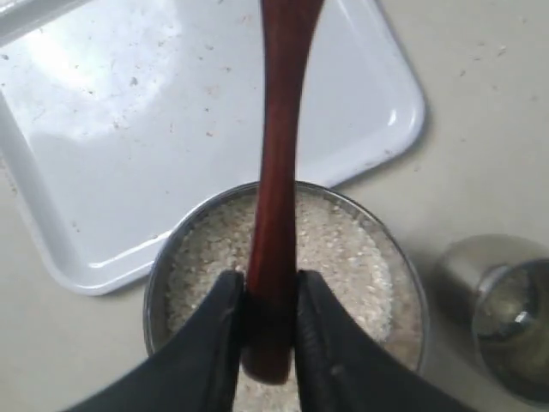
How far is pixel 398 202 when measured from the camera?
268mm

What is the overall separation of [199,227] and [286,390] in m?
0.100

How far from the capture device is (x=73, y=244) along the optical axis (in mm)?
282

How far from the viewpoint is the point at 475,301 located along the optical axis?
19.1cm

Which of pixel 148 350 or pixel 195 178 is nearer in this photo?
pixel 148 350

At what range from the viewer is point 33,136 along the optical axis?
0.936 ft

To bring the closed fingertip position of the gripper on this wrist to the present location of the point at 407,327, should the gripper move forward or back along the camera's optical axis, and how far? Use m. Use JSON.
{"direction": "forward", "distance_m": 0.091}

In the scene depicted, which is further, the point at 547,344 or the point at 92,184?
the point at 92,184

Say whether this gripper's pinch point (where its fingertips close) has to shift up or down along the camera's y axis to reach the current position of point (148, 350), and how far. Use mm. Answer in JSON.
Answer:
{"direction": "down", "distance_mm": 48}

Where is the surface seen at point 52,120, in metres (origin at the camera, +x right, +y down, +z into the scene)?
(-0.147, -0.045, 0.284)

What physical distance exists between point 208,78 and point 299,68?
0.192 metres

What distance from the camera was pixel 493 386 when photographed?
10.32 inches

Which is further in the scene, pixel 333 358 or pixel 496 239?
pixel 496 239

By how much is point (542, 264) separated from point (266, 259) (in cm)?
14.9

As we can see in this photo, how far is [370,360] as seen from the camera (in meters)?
0.075

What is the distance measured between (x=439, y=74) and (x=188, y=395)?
0.843 feet

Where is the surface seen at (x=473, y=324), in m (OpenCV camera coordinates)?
(0.090, 0.061, 0.191)

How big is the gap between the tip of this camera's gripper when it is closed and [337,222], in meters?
0.109

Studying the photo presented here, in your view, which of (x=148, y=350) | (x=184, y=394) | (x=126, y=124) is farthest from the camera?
(x=126, y=124)

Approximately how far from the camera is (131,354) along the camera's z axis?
280mm

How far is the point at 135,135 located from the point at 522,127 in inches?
9.64

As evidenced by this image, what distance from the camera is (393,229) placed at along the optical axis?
26.7 cm

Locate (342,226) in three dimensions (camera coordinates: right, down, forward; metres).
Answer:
(0.036, 0.020, 0.222)

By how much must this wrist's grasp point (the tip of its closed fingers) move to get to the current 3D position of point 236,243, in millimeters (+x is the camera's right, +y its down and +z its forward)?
(-19, -3, 104)

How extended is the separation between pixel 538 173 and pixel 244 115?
7.33 inches

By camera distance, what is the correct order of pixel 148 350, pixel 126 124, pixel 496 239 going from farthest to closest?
pixel 126 124, pixel 496 239, pixel 148 350

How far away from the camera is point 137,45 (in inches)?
11.00
